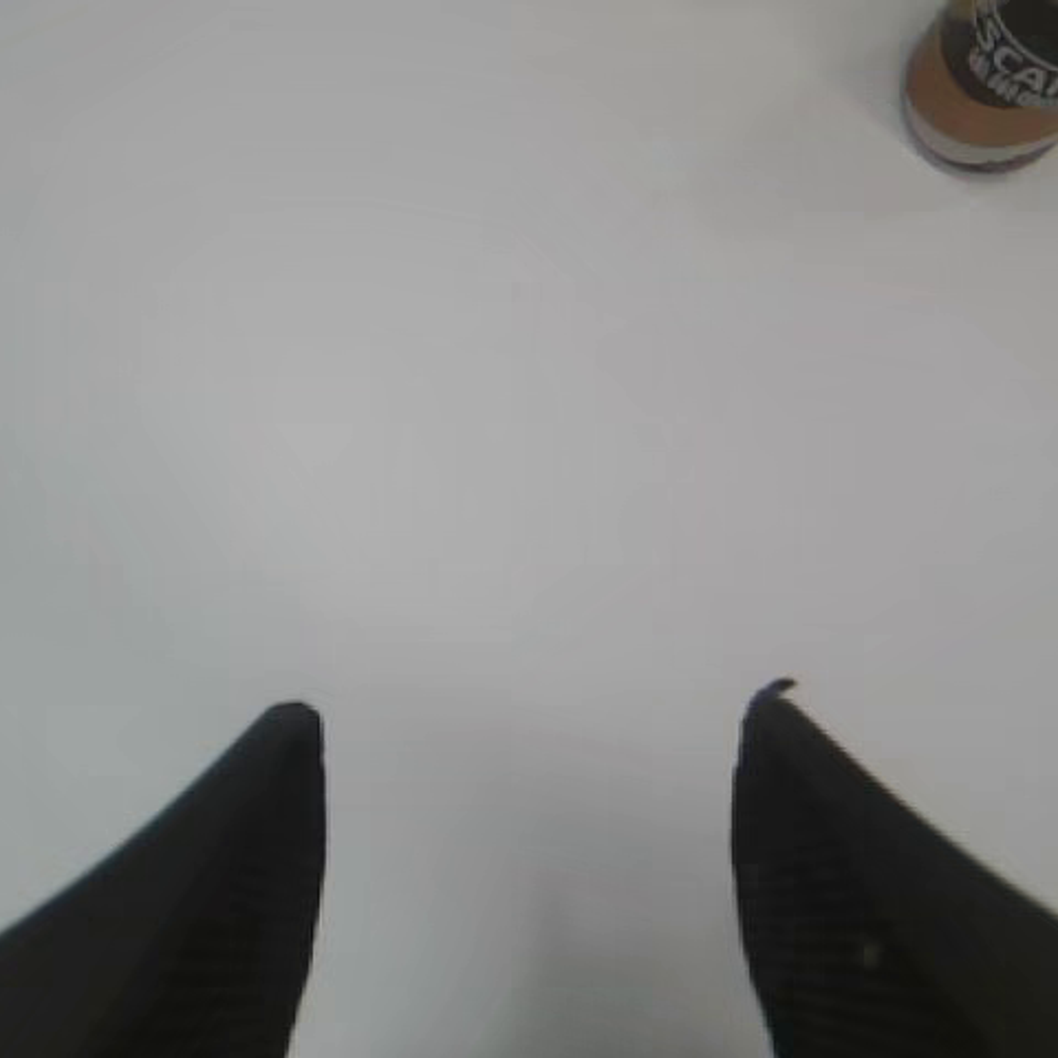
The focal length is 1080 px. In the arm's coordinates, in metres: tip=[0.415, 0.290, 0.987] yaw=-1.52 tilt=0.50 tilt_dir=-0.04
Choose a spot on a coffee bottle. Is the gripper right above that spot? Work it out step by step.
Coffee bottle: pixel (1008, 76)
Where the gripper would land: (487, 686)
Offset right in the picture ≈ 0.145 m
Offset up in the picture ≈ 0.176 m
Picture right, in the arm's axes = (cos(yaw), sin(yaw)) = (cos(-1.52), sin(-1.52)) = (0.051, -0.999)
Picture up, in the arm's axes = (-sin(yaw), cos(yaw)) = (0.999, 0.051)
Move = offset right × picture right + offset up × picture up = 0.145 × (0.051, -0.999) + 0.176 × (0.999, 0.051) = (0.183, -0.136) m
New position = tip + move = (0.415, 0.290) + (0.183, -0.136) = (0.598, 0.154) m
Distance to move = √(0.183² + (-0.136)²) = 0.228 m
Lined up (within 0.02 m)? 0.228 ≥ 0.02, so no
